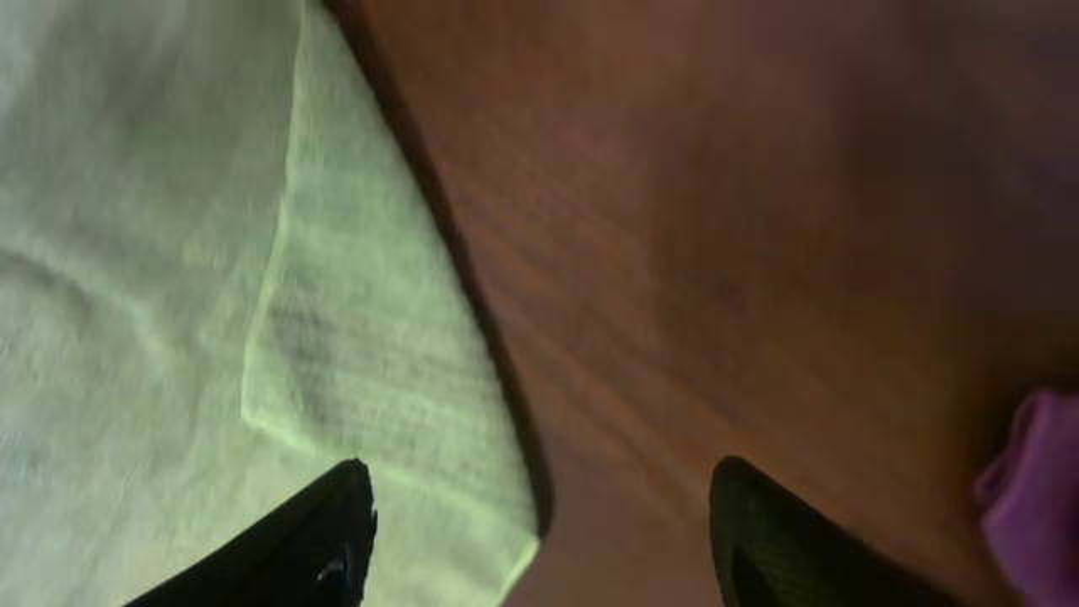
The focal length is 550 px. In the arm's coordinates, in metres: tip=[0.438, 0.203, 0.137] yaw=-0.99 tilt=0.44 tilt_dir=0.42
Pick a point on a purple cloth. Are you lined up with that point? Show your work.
Purple cloth: pixel (1029, 483)
Spot straight below the gripper: (510, 383)
Error right in the picture ~ 0.230 m
Error up in the picture ~ -0.043 m
Picture right, in the arm's axes = (cos(yaw), sin(yaw)) = (cos(-0.99), sin(-0.99)) = (0.549, -0.836)
Picture up, in the arm's axes = (-sin(yaw), cos(yaw)) = (0.836, 0.549)
Move = error right * picture right + error up * picture up = 0.230 * (0.549, -0.836) + (-0.043) * (0.836, 0.549) = (0.090, -0.216) m
New position = tip + move = (0.438, 0.203) + (0.090, -0.216) = (0.528, -0.013) m
Distance to move = sqrt(0.090**2 + (-0.216)**2) = 0.234 m
Lined up (within 0.02 m)? 0.234 >= 0.02, so no
